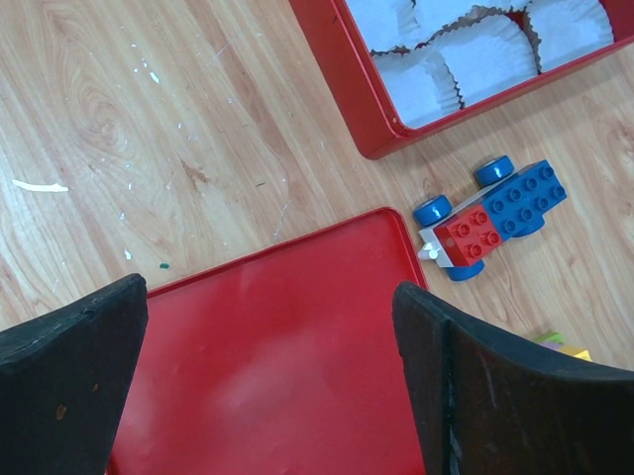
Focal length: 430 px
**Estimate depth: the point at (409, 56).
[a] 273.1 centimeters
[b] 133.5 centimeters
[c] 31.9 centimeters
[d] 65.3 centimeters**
c

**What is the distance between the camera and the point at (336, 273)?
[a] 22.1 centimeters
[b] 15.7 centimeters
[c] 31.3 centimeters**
c

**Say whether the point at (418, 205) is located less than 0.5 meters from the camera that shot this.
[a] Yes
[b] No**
a

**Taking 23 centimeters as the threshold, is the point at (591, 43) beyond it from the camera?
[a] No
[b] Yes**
b

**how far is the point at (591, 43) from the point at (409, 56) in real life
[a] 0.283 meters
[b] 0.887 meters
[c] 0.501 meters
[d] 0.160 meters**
d

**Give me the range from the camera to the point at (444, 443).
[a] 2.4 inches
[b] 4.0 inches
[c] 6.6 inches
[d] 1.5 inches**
b

